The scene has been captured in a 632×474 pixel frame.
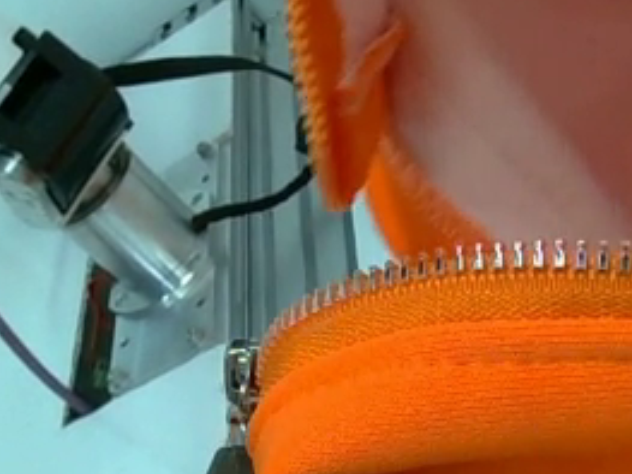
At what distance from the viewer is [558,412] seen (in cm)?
10.4

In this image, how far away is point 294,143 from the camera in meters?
0.643

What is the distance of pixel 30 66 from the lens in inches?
19.98

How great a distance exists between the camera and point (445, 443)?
104 mm

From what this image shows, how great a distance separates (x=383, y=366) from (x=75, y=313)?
573 millimetres

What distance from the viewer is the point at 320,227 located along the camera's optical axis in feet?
1.853

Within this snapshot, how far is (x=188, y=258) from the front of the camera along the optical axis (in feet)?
1.932

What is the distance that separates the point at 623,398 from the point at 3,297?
27.11 inches

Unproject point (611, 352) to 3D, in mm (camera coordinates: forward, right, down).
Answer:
(104, 32, 13)

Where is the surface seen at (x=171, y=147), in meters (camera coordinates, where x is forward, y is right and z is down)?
(0.727, -0.110, -0.066)

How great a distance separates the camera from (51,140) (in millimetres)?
510

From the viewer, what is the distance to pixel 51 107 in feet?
1.681

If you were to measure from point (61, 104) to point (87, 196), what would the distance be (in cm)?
5.9

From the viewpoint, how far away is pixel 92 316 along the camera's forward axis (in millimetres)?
636

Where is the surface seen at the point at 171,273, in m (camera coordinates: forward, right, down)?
(0.584, -0.089, 0.023)
